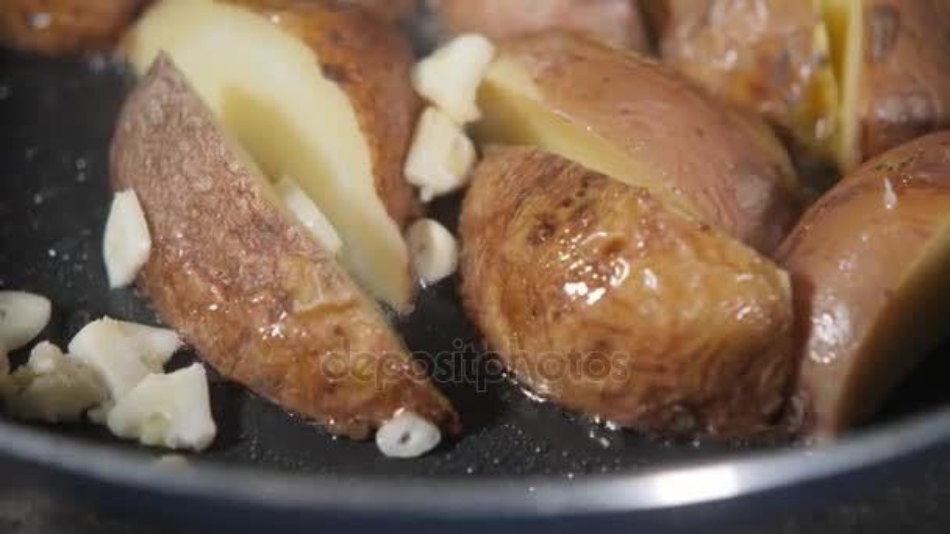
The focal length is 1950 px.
**Question:** camera to the chopped garlic piece near <167, 411> distance pls
**Answer:** 301 mm

**Question:** camera to the golden brown potato near <255, 272> distance pls
**Answer:** 302 mm

**Question:** What's the chopped garlic piece near <167, 411>'s width?
**Answer:** 12 mm

